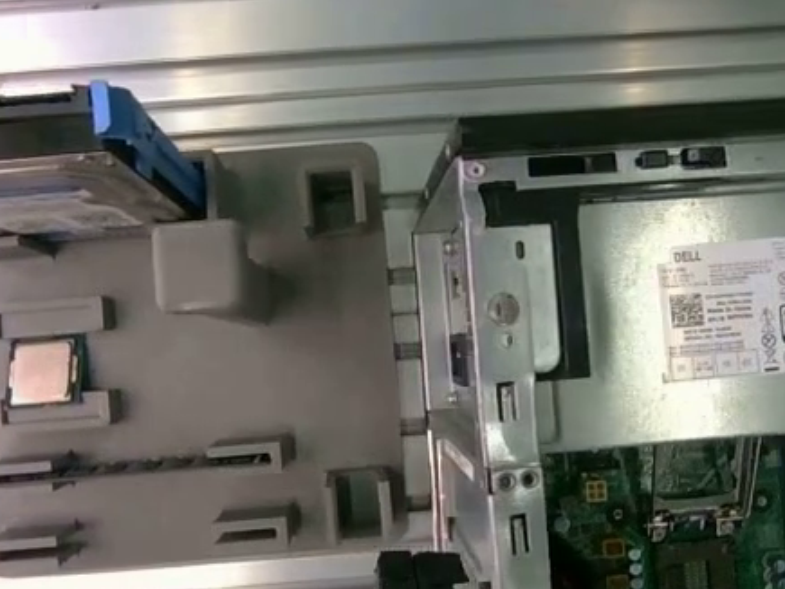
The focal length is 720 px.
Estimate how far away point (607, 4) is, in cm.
38.7
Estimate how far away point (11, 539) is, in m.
0.339
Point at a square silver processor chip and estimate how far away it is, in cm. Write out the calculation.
Pixel: (42, 367)
Edge pixels: (9, 372), (78, 372)
Size in pixels = 78 − 9 = 69 px
Physical size ≈ 3.4 cm
Distance = focal length × physical size / size in pixels = 720 × 3.4 / 69 = 35.5 cm
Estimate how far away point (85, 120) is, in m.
0.222
